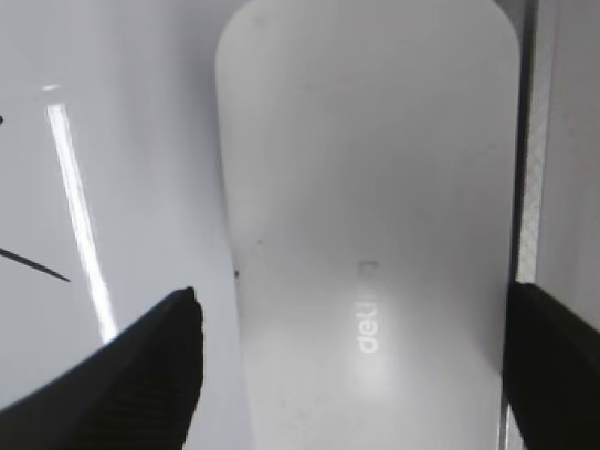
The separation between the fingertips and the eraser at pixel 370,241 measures 0.02 m.
